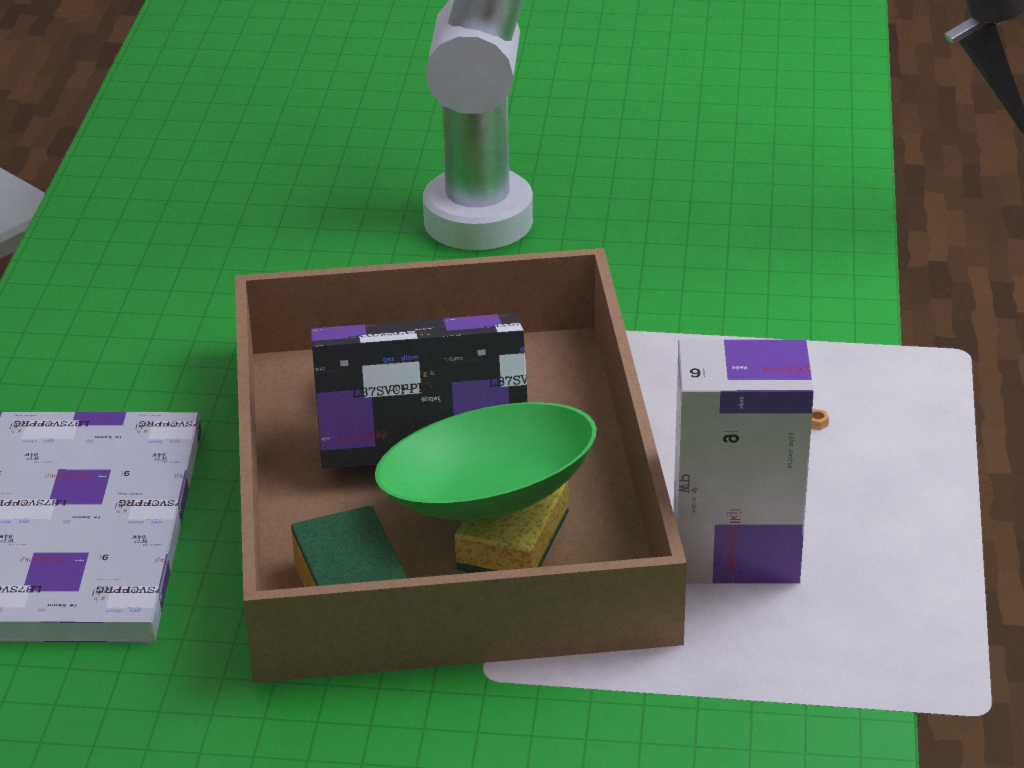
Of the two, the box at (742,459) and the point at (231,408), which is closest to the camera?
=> box at (742,459)
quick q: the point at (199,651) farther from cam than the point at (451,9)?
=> no
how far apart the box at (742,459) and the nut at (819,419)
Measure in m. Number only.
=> 0.23
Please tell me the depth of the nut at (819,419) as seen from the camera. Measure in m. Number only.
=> 1.84
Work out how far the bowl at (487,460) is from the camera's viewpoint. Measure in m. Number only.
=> 1.75
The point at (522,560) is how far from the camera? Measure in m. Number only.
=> 1.68
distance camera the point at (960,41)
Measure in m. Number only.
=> 1.94
